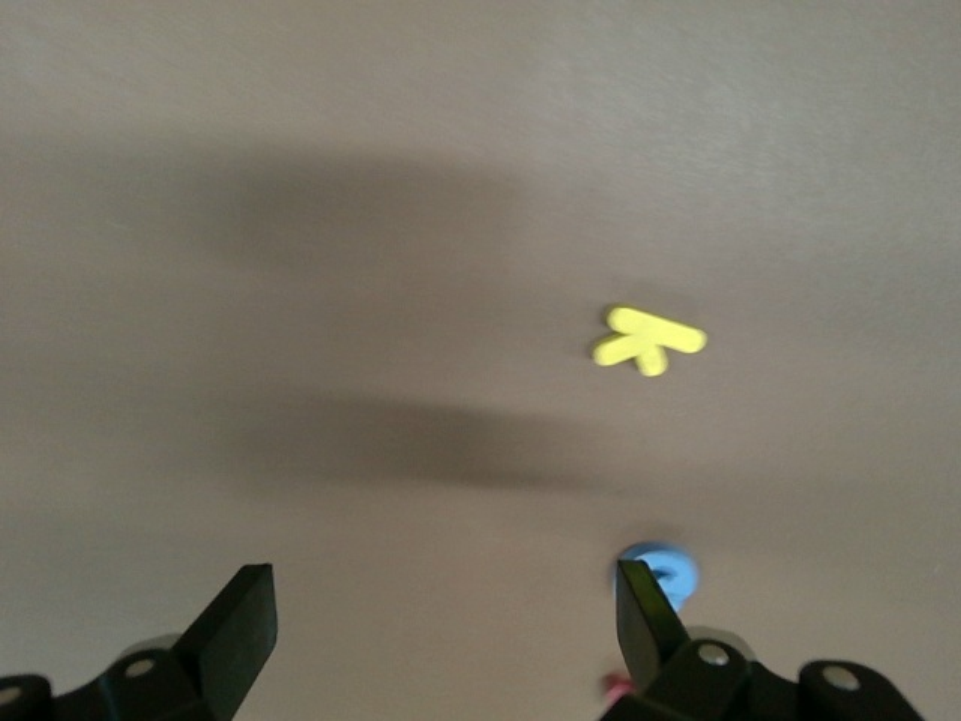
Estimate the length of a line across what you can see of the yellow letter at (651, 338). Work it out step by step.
Physical size ≈ 2.1 cm
Endpoints: (641, 372), (659, 315)
Size in pixels = √((659 - 641)² + (372 - 315)²) = 60 px
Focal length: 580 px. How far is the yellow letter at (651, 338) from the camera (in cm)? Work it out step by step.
Distance from the camera = focal length · physical size / size in pixels = 580 · 2.1 / 60 = 20.3 cm
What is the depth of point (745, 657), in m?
0.104
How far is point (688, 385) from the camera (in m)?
0.214
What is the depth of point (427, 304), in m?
0.208
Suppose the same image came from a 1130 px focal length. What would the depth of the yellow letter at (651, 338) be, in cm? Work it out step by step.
Distance from the camera = focal length · physical size / size in pixels = 1130 · 2.1 / 60 = 39.5 cm
